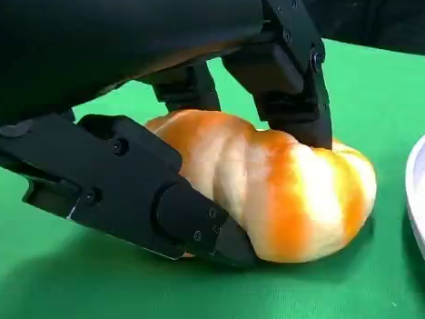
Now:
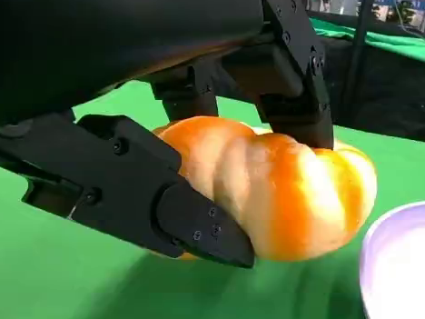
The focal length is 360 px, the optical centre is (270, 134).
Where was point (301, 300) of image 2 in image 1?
hidden
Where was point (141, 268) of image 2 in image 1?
hidden
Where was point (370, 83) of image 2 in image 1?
[395, 1]
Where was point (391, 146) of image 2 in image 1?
[422, 66]
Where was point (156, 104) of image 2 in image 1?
hidden
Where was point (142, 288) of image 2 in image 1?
hidden
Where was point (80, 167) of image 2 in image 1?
on the gripper
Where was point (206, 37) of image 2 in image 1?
on the gripper
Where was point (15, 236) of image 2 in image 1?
hidden
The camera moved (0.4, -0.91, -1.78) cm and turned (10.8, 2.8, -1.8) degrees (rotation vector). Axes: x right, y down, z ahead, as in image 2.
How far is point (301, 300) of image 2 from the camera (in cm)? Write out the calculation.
Match in image 1: hidden, so can't triangulate
Depth by eye ≈ 17.0 cm
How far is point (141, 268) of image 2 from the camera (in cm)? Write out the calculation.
Match in image 1: hidden, so can't triangulate
Depth by eye ≈ 17.7 cm
